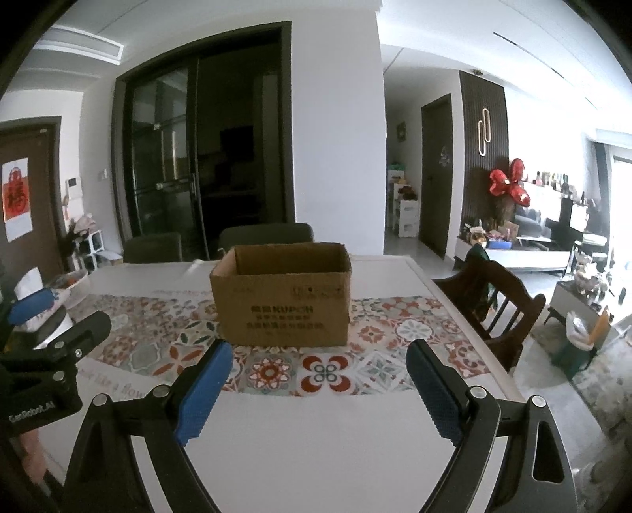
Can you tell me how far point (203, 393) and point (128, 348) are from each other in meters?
0.500

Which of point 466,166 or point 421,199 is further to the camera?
point 421,199

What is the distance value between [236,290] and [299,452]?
260mm

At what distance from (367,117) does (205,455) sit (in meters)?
1.687

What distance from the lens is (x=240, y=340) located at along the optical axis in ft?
1.389

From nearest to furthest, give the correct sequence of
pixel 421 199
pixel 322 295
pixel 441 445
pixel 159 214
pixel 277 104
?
pixel 441 445 → pixel 322 295 → pixel 277 104 → pixel 159 214 → pixel 421 199

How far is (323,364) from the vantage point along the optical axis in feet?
1.280

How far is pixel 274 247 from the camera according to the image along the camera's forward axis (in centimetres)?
49.4

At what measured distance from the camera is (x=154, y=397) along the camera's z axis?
65 mm

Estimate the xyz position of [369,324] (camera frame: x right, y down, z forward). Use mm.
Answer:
(104, 109, 489)

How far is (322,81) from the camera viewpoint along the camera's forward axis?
1.195 metres

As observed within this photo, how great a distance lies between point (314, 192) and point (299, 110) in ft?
1.816

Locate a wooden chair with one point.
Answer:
(494, 308)

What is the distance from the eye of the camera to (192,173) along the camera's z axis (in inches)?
59.38

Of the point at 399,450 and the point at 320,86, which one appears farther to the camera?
the point at 320,86

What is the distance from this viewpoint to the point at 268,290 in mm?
375

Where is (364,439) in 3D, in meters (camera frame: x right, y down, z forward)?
(0.058, 0.215, 0.253)

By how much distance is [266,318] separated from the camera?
15.70 inches

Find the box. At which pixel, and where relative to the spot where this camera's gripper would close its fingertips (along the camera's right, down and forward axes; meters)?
(283, 294), offset (-0.058, -0.001, 0.249)
